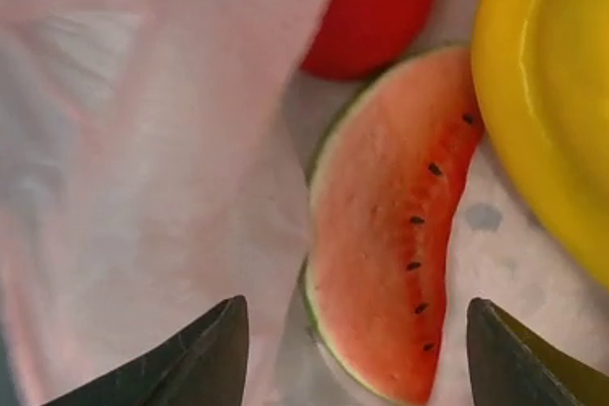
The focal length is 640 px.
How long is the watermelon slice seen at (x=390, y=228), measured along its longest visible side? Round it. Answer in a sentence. I'd say 13 centimetres.
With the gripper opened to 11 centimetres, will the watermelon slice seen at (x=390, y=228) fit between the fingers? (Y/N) Y
